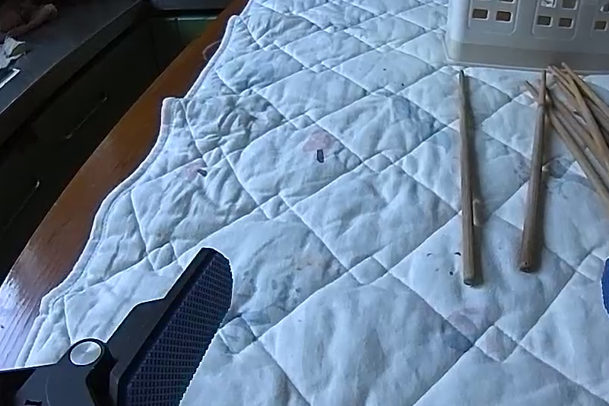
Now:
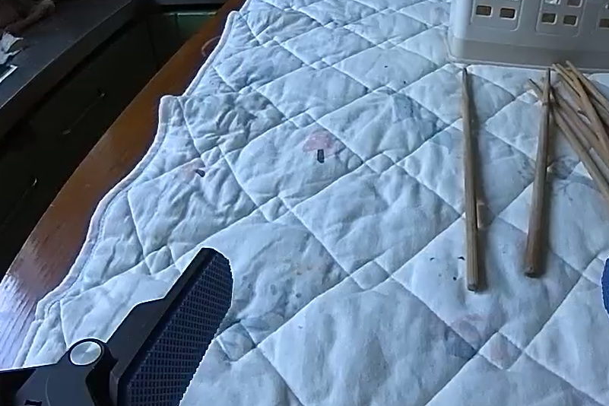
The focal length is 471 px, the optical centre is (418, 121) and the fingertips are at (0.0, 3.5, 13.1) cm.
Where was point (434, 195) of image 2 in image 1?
[431, 193]
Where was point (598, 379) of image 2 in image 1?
[593, 371]
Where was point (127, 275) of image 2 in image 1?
[130, 271]
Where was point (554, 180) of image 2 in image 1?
[549, 179]
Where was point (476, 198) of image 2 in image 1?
[472, 196]
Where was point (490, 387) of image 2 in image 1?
[487, 378]
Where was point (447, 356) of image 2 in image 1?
[444, 348]
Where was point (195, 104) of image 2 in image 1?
[196, 106]
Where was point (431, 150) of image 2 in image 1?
[428, 150]
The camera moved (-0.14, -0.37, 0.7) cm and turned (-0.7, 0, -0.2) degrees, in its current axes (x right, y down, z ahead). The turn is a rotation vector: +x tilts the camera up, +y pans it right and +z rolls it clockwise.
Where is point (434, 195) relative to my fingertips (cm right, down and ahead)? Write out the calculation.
In image 1: (431, 193)
Lens distortion: small
Corrected for the turn = (431, 193) rotated by (0.7, 0, 0.2) degrees = (431, 187)
Parallax in y = 187 - 195 = -8 px, too small to triangulate
Estimated depth: about 28.4 cm
Right of the camera = (x - centre x) * depth / focal length = (434 - 418) * 28.4 / 471 = 1.0 cm
Down from the camera = (y - centre y) * depth / focal length = (195 - 121) * 28.4 / 471 = 4.5 cm
From the fingertips = (right, down, depth) - fingertips = (1.0, 4.5, 28.4) - (0.0, 3.5, 13.1) = (1.0, 1.0, 15.3) cm
If I closed now, would that point be between the fingertips? no
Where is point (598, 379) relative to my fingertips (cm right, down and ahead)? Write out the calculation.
In image 1: (593, 371)
Lens distortion: too large to triangulate
Estimated depth: about 18.0 cm
Right of the camera: about 8.3 cm
Down from the camera: about 11.8 cm
From the fingertips = (right, down, depth) - fingertips = (8.3, 11.8, 18.0) - (0.0, 3.5, 13.1) = (8.3, 8.3, 4.9) cm
If I closed now, would that point be between the fingertips? no
